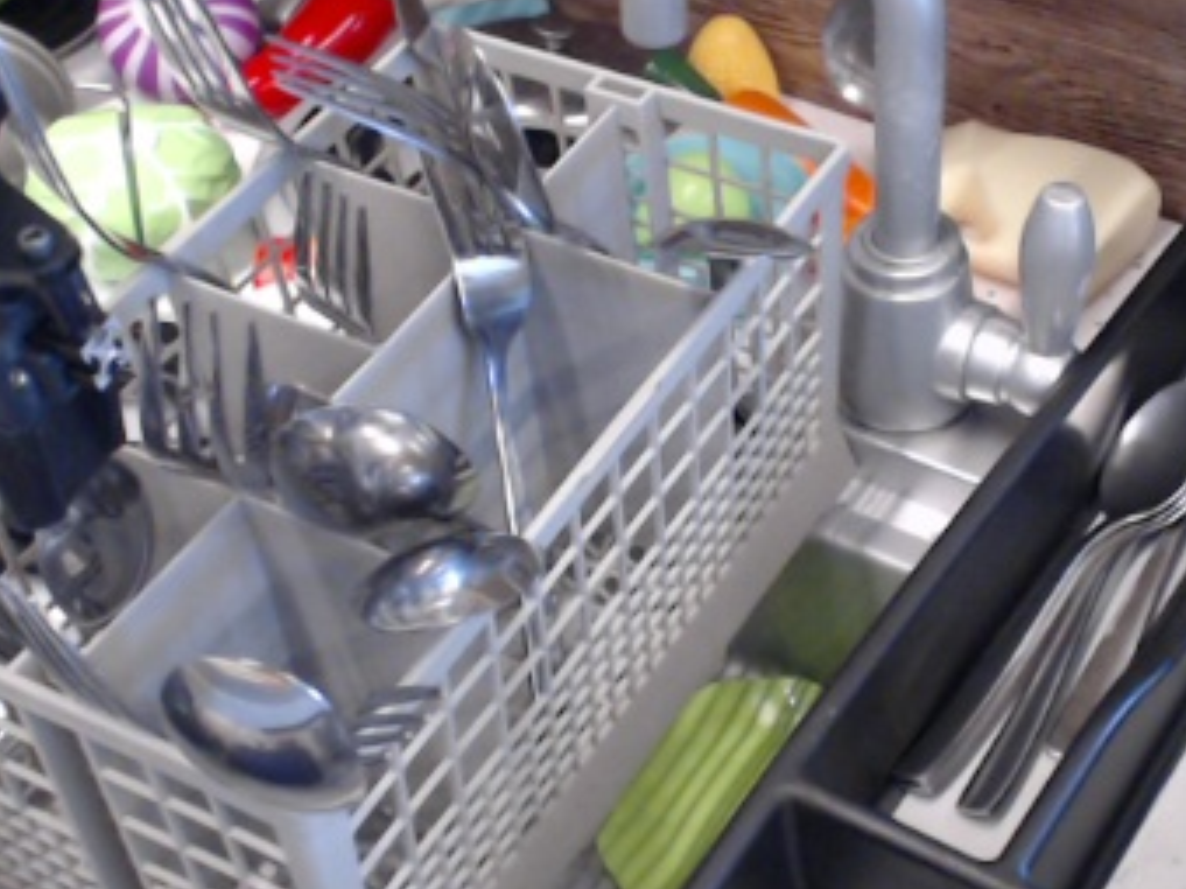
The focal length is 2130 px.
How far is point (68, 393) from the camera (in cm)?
39.2
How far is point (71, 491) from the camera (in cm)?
39.9
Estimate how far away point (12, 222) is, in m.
0.355
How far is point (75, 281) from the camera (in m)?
0.373
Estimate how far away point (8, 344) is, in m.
0.361
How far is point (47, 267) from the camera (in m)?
0.347
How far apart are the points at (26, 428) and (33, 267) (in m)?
0.036
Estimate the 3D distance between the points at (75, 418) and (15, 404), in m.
0.029
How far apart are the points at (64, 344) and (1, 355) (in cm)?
1.0
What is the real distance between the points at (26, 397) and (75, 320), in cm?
1.9
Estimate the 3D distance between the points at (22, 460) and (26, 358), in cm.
2.1
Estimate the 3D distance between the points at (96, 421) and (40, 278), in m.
0.059
